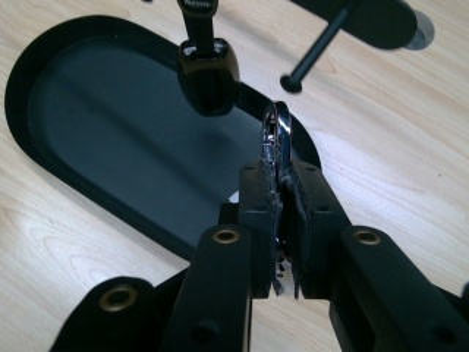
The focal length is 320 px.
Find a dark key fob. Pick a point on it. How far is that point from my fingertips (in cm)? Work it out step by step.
Where the fingertips would meet: at (276, 194), depth ≈ 11.2 cm
Dark key fob: at (208, 72), depth ≈ 20.4 cm
Forward = object depth - fingertip depth = 20.4 - 11.2 = 9.2 cm
Right of the fingertips ≈ -3.6 cm
Down from the fingertips ≈ -7.3 cm
Total distance = √(forward² + right² + down²) = √(9.2² + (-3.6)² + (-7.3)²) = 12.3 cm
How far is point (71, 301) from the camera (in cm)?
27.1
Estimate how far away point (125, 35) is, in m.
0.32
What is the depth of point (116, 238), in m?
0.28
